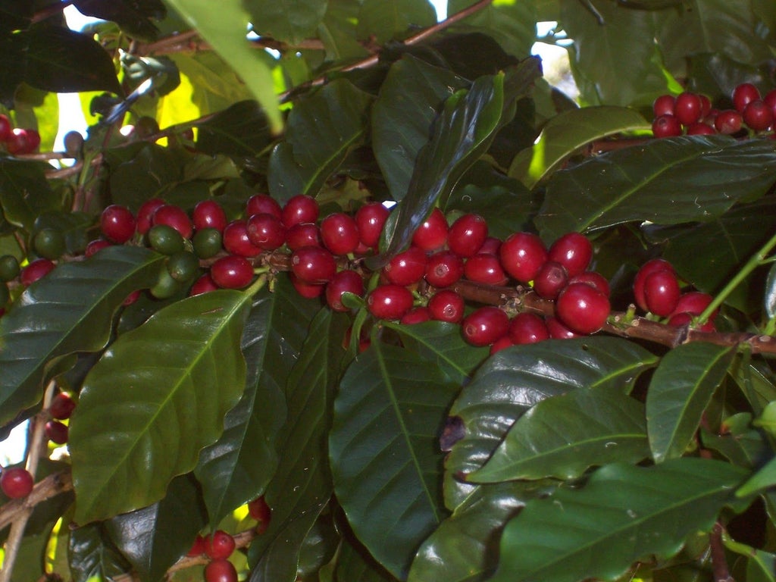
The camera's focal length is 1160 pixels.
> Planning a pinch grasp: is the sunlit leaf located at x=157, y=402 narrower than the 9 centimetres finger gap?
Yes.
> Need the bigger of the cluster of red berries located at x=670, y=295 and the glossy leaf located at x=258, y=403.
The glossy leaf.
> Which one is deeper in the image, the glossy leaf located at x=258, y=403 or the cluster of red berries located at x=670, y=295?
The glossy leaf.
